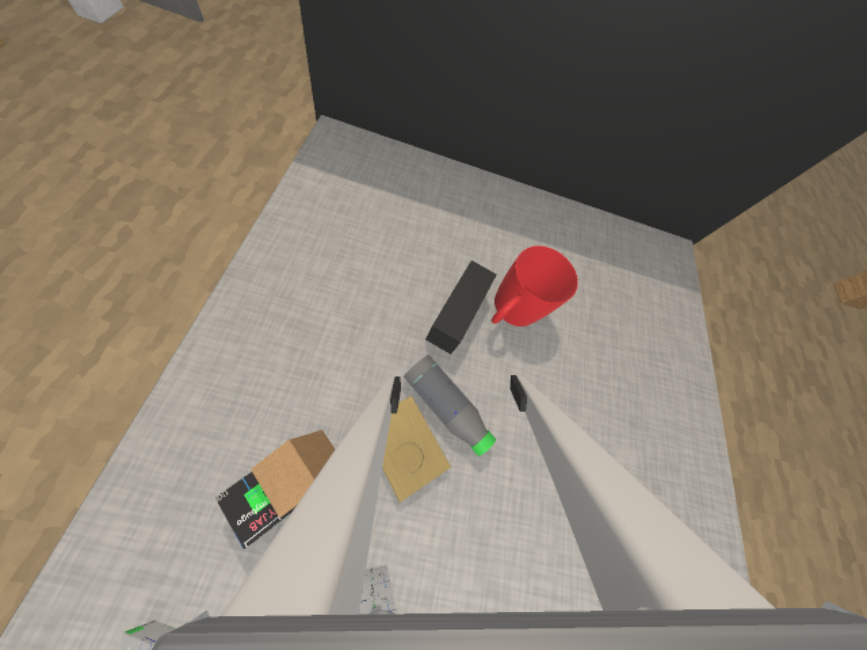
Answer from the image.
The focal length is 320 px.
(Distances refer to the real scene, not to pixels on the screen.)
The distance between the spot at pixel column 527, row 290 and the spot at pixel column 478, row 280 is 0.114 meters.
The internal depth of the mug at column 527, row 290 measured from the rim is 0.088 meters.
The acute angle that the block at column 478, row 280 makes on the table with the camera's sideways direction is 62 degrees.
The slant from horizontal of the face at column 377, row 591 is 90 degrees.
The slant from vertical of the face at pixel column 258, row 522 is 90 degrees.
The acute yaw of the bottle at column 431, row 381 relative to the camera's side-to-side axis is 48 degrees.
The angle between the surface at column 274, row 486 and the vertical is 72 degrees.
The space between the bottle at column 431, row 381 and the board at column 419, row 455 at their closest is 0.007 meters.
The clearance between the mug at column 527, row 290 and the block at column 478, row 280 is 0.012 meters.
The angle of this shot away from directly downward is 26 degrees.
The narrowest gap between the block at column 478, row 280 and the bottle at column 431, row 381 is 0.026 meters.
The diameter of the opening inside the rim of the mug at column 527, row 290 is 0.085 meters.
